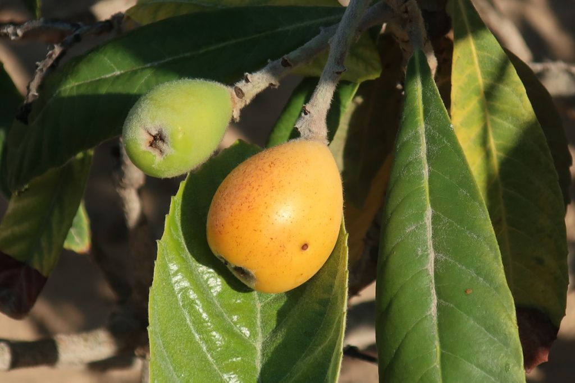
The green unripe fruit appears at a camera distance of 25.3 cm.
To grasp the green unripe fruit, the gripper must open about 2.2 cm.
